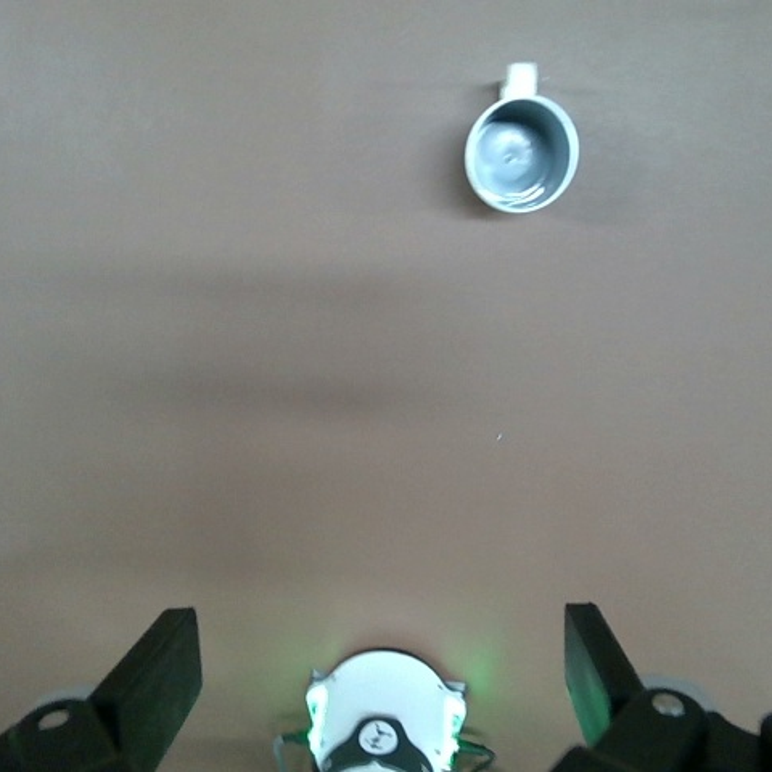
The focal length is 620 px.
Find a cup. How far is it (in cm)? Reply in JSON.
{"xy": [523, 143], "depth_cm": 54.1}
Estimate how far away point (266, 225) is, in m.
0.58
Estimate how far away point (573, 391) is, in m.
0.61
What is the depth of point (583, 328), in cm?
59.7
